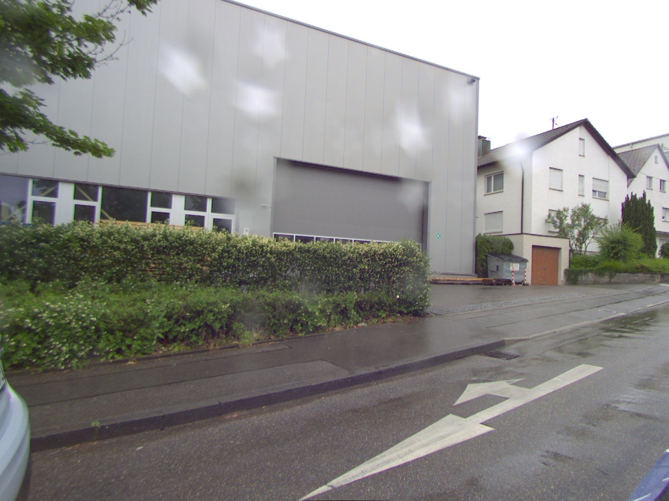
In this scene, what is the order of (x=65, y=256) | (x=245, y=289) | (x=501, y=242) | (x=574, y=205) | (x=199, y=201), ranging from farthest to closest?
(x=574, y=205) > (x=501, y=242) > (x=199, y=201) > (x=245, y=289) > (x=65, y=256)

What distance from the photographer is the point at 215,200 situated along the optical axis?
55.2 ft

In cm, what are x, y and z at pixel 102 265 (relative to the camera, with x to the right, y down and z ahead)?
(-391, 24, 711)

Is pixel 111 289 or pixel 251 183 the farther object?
pixel 251 183

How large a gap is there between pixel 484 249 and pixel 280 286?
54.8ft

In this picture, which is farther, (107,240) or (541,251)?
(541,251)

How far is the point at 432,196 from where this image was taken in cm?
2095

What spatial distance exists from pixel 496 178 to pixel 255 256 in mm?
26111

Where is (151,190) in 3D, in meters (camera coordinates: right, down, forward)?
(-6.88, -2.18, 15.87)

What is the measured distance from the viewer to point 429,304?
35.5ft

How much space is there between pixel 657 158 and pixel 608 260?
2542 centimetres

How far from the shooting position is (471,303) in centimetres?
1128

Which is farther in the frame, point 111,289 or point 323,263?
point 323,263

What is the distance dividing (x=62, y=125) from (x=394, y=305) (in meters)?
6.69

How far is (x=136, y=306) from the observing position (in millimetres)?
5892

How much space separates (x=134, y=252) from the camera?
707cm

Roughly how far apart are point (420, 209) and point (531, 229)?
973 centimetres

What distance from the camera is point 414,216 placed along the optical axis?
20980mm

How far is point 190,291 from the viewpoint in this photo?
22.5 ft

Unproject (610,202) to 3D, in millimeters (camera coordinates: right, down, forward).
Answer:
(20127, -3350, 29626)

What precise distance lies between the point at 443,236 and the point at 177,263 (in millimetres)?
16130

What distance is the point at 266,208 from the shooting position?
17540 mm

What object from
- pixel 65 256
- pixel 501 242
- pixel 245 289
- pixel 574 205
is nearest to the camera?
pixel 65 256
